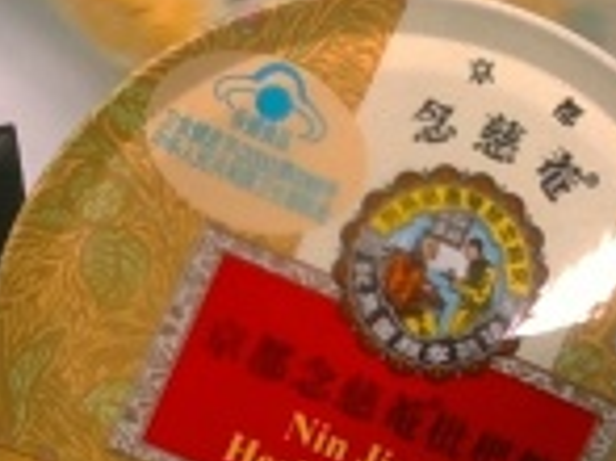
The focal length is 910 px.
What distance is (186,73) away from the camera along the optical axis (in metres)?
0.071

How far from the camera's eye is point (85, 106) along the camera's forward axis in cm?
23.8

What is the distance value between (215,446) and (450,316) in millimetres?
21

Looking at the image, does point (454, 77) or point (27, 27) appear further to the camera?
point (27, 27)

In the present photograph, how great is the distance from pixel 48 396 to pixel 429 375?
3.0 cm

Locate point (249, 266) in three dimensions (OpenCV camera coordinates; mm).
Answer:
(-5, 3, 71)

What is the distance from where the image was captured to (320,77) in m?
0.072

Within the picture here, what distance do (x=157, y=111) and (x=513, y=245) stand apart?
0.030 meters

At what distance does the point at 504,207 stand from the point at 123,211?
0.098ft

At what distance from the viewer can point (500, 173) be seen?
73 mm

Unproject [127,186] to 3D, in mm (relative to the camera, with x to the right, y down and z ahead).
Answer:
(-14, -3, 71)

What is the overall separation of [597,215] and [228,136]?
3.0cm

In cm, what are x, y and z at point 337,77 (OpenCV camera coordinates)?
(0.2, -1.2, 7.2)

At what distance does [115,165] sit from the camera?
7.1 cm

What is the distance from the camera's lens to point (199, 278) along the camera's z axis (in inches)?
2.80

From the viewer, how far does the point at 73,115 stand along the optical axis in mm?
237

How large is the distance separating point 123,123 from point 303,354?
0.075ft

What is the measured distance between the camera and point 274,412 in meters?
0.071

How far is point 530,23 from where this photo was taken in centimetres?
7.3

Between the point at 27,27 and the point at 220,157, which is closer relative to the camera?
the point at 220,157
